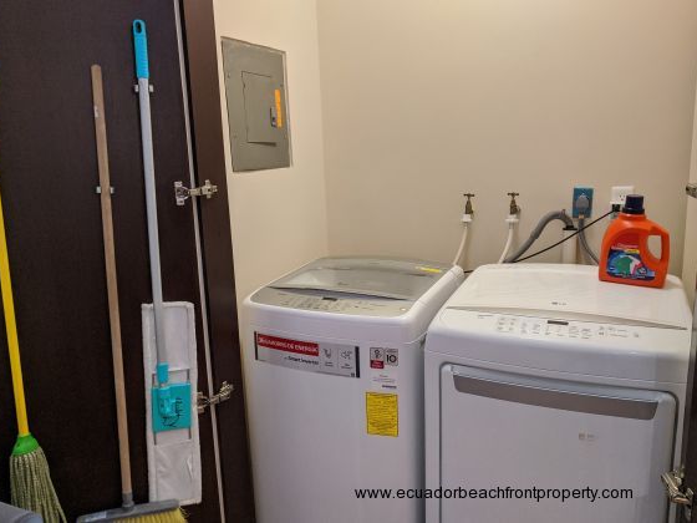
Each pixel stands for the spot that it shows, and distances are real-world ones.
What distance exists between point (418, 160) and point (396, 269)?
502 millimetres

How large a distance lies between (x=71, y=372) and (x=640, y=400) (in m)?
1.24

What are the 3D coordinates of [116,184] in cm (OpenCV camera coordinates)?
(-53, -17, 128)

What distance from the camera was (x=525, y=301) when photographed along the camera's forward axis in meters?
1.44

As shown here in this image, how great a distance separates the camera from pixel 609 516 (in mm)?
1271

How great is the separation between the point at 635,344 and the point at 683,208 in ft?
2.59

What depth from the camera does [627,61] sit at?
5.67 feet

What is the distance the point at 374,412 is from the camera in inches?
58.1

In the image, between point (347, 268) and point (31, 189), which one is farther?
point (347, 268)

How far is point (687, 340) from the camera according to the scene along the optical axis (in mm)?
1185

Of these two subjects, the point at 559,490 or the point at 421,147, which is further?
the point at 421,147

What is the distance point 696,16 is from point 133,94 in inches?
62.2

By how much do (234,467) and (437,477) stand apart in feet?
1.95

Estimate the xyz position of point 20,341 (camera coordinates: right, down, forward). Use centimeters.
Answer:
(-68, 17, 117)

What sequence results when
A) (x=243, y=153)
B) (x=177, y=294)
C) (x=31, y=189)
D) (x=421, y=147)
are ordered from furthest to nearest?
(x=421, y=147) → (x=243, y=153) → (x=177, y=294) → (x=31, y=189)

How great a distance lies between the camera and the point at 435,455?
1440 mm

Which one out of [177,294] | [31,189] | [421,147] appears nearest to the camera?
[31,189]

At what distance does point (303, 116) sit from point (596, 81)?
1.01 metres

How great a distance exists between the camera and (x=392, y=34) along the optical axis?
203 centimetres

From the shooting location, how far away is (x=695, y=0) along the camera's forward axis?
1.62 metres

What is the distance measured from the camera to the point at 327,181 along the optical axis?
2.28m

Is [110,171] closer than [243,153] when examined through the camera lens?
Yes

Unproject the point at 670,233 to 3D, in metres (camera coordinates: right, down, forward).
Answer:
(1.02, -0.09, 1.77)
